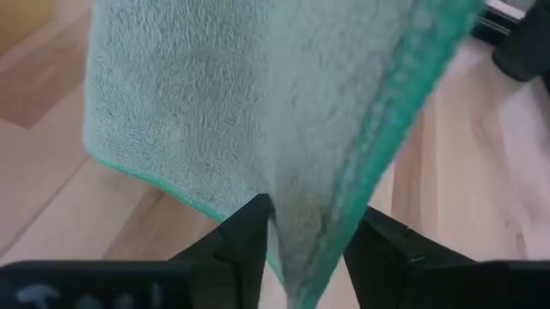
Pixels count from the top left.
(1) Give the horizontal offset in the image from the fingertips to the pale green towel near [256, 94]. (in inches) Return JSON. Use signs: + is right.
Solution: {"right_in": -0.7}
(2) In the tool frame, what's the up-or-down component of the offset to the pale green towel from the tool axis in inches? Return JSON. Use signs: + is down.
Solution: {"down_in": -1.6}
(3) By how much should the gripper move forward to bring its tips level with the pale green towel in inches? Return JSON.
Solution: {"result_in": 0.6}
